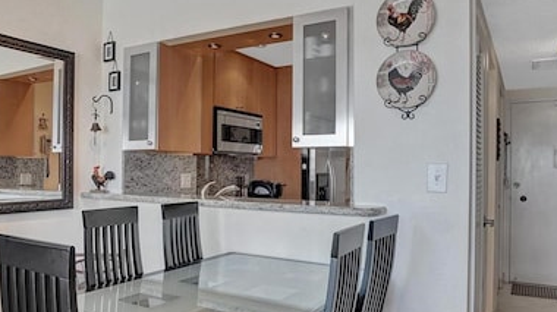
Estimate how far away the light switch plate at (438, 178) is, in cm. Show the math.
Edges: (437, 163), (437, 193)
Actual span ~ 14.4 cm
Span in the image = 193 - 163 = 30 px
Focal length ~ 460 px
Distance = focal length * actual span / span in the image = 460 * 14.4 / 30 = 220.8 cm
